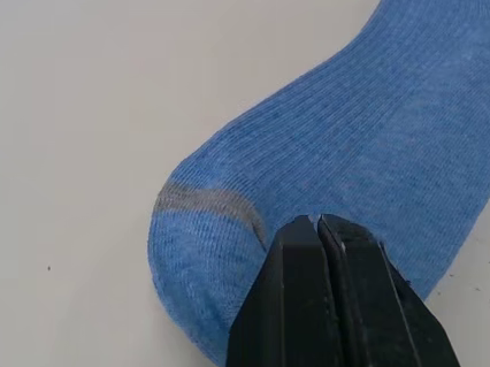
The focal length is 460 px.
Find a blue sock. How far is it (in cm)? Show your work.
Location: (395, 139)
Opposite edges: (312, 71), (467, 234)
Span in pixels = √((467 - 312)² + (234 - 71)²) = 225 px
True span ≈ 7.2 cm
Depth = focal length · true span / span in pixels = 460 · 7.2 / 225 = 14.7 cm
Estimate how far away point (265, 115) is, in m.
0.139
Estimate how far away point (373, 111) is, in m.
0.147
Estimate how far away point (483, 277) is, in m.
0.124
